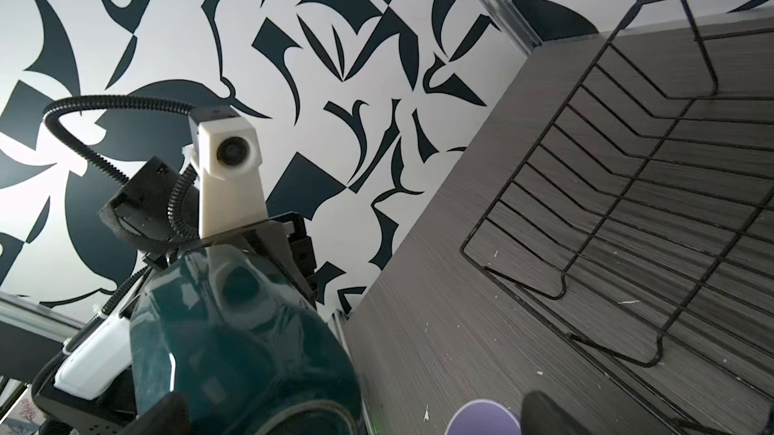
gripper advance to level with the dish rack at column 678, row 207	263 millimetres
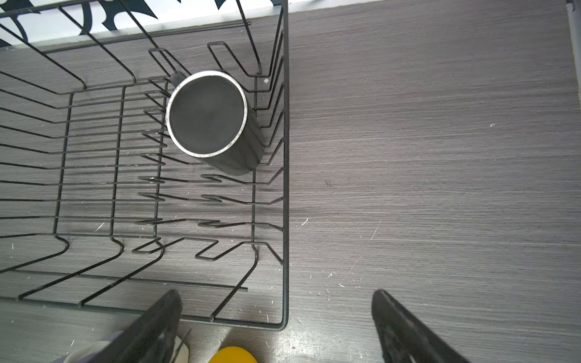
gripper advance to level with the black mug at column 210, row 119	136 millimetres
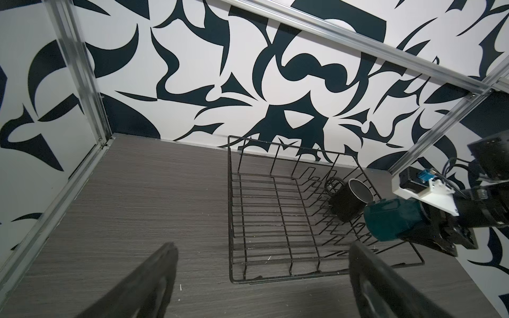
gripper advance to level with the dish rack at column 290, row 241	253 millimetres
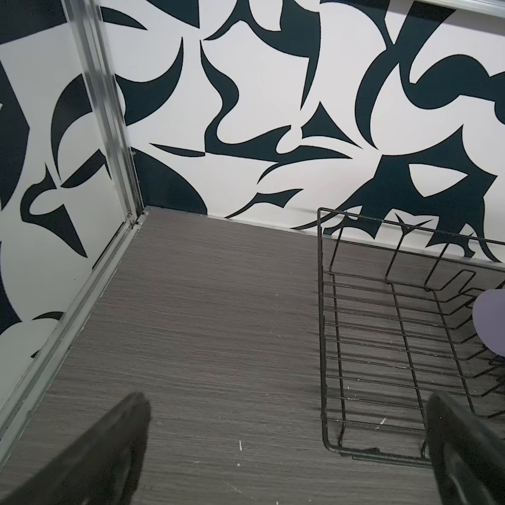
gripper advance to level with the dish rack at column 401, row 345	286 millimetres
